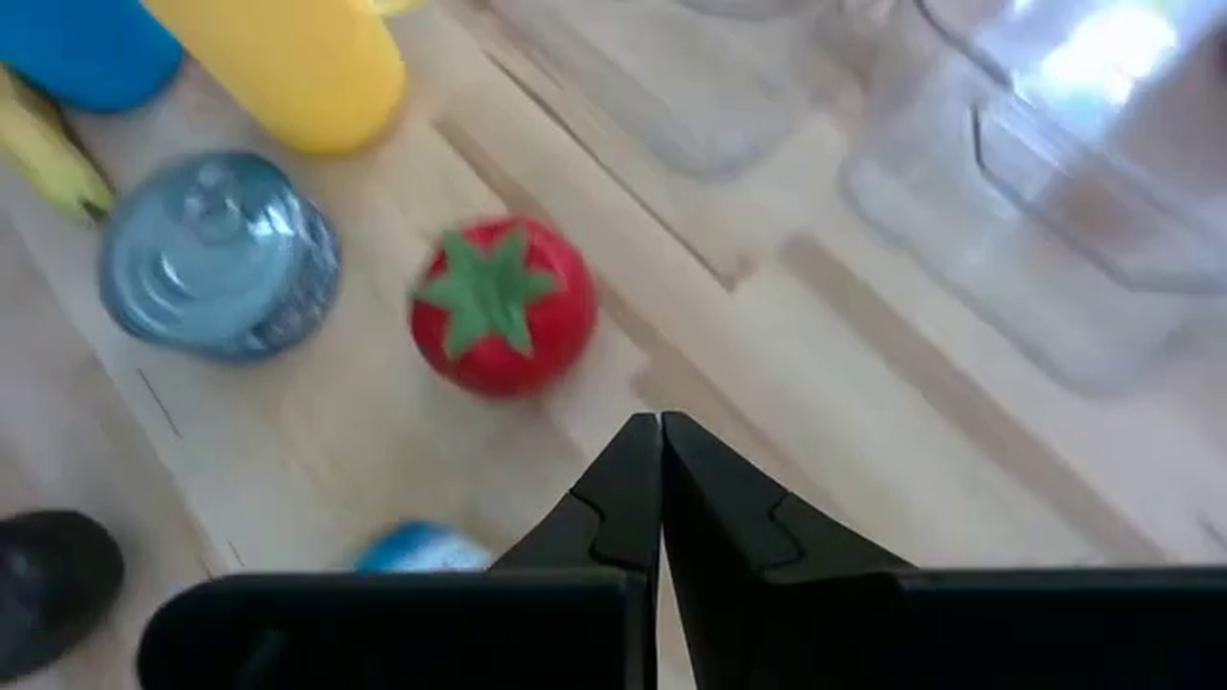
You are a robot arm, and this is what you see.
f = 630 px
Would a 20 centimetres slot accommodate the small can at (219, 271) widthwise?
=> Yep
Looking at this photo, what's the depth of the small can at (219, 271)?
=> Around 24.4 centimetres
